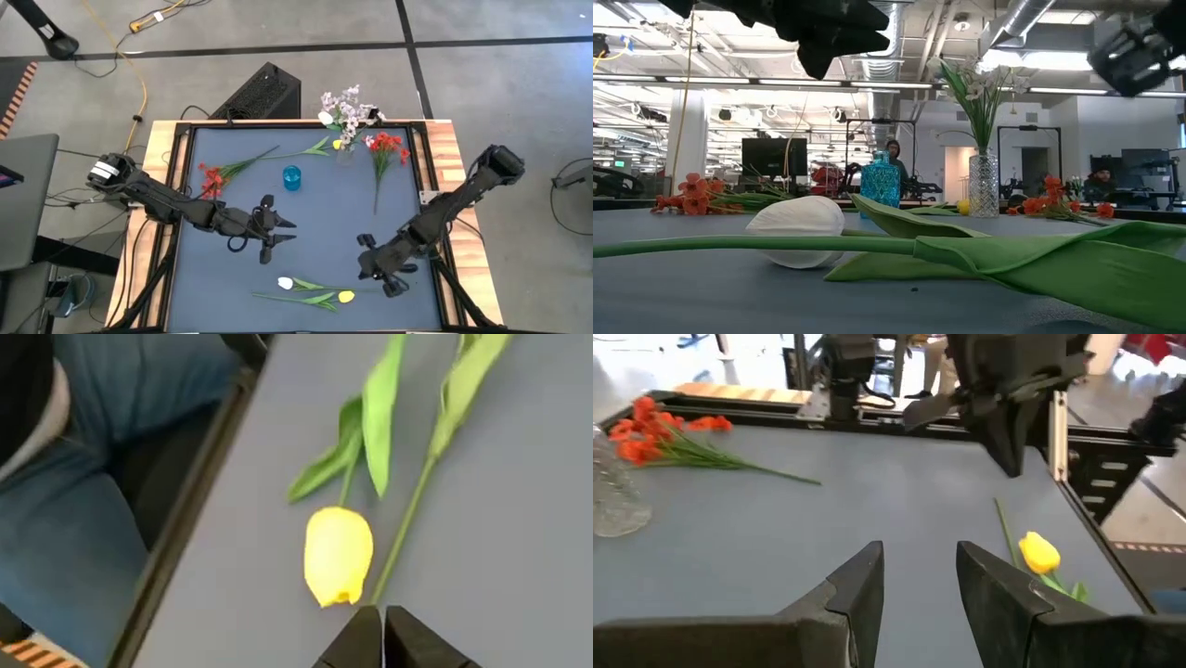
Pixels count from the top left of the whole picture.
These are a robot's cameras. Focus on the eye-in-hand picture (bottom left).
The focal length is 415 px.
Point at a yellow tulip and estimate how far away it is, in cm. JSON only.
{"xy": [339, 556], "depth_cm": 18.9}
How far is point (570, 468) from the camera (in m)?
0.206
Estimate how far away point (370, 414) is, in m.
0.214
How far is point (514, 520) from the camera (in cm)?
20.5
